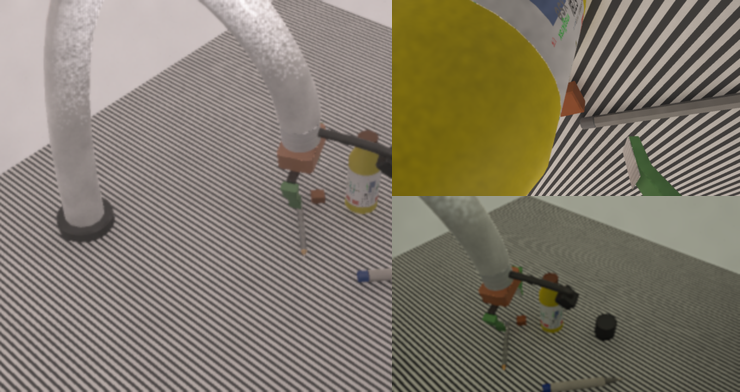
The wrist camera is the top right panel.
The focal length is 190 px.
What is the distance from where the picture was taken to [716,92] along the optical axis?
13.0 centimetres

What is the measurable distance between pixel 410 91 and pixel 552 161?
0.21m

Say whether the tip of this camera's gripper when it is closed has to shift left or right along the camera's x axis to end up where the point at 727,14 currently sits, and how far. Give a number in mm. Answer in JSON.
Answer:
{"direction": "right", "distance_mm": 82}

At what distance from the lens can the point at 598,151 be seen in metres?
0.20

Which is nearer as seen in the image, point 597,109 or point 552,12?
point 552,12

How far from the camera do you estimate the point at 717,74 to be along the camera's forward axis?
4.78 inches

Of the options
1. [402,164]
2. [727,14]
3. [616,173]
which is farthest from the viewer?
[616,173]

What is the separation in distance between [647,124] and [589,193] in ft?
0.51

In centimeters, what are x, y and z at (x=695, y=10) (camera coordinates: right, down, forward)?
(6.6, -4.5, 10.0)

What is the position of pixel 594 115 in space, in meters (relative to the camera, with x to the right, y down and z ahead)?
(0.024, 0.014, 0.162)

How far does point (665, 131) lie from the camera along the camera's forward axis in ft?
0.53

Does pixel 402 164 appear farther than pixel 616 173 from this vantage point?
No

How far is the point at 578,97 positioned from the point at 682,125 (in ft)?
0.29

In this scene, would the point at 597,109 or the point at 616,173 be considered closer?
the point at 597,109

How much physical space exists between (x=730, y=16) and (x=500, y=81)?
0.405 ft

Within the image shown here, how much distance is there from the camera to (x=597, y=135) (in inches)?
7.06

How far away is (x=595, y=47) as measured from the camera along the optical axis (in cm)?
12.2

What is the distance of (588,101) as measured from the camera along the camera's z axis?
0.502 feet

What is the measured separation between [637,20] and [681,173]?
6.72 inches

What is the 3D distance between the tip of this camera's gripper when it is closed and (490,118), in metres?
0.12

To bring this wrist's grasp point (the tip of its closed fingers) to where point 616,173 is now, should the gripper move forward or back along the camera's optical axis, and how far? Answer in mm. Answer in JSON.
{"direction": "forward", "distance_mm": 78}

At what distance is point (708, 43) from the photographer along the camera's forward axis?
110 mm

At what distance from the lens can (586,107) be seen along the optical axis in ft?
0.52

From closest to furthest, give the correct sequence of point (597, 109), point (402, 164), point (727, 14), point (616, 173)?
point (402, 164)
point (727, 14)
point (597, 109)
point (616, 173)

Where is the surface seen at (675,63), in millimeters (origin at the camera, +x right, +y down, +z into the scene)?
(68, -22, 120)

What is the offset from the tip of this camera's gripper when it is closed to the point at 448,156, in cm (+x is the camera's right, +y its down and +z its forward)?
(-1.4, -2.7, -11.8)

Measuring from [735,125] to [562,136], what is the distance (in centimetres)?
13.8
